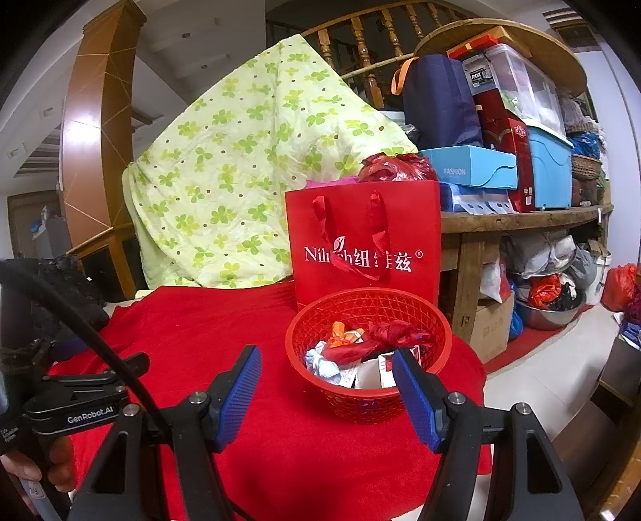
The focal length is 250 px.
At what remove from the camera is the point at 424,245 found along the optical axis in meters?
0.409

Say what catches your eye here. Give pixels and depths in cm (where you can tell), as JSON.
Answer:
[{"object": "green clover quilt", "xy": [240, 168], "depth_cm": 109.2}, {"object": "red mesh basket", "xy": [317, 337]}, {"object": "red paper gift bag", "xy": [365, 249], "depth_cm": 48.2}, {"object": "red cloth", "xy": [224, 321], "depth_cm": 71.1}]

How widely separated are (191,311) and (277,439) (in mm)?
654

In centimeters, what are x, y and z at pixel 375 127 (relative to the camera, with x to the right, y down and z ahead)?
(17.2, -52.0, 69.7)

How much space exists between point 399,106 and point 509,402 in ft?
5.500

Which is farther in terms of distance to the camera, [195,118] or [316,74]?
[195,118]

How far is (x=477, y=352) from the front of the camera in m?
0.821

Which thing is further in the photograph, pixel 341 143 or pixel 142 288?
pixel 142 288

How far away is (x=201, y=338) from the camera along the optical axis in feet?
2.101

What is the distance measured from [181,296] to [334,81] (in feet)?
3.735

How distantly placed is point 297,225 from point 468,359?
0.495 metres

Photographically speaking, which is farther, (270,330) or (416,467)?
(270,330)

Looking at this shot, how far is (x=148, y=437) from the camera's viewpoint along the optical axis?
2.44 inches

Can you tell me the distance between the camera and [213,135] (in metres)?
1.019

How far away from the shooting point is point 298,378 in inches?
17.56

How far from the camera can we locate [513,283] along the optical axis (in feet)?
2.918

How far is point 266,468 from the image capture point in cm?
27.7

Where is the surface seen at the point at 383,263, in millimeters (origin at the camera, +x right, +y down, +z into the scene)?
(111, -37, 458)
